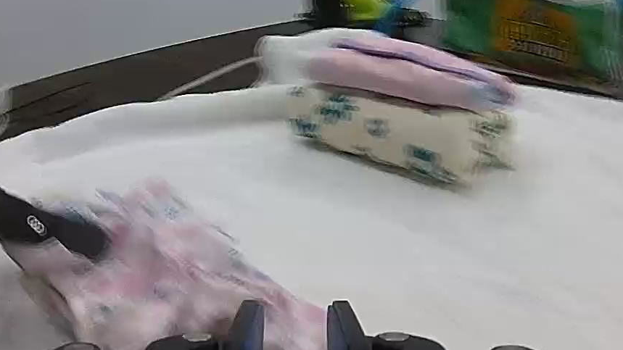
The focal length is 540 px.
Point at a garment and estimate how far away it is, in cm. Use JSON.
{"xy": [441, 144], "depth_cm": 37.4}
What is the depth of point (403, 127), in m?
0.391
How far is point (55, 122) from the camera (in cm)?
55.4
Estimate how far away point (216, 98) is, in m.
0.513
